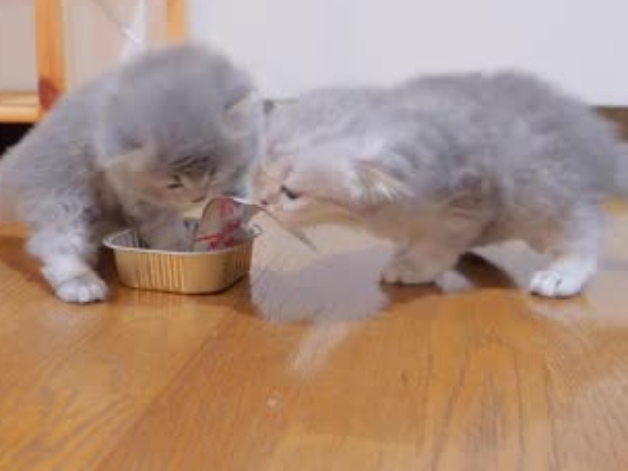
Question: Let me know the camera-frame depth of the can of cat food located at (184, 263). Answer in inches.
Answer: Its depth is about 29.8 inches.

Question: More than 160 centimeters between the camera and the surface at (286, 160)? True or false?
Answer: False.

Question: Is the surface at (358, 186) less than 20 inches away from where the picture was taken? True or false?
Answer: False.

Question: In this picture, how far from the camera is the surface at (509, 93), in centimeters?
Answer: It's 77.4 centimeters away.

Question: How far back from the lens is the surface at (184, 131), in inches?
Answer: Maybe 27.5 inches.

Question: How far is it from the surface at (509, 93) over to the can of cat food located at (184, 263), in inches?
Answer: It's about 9.2 inches.

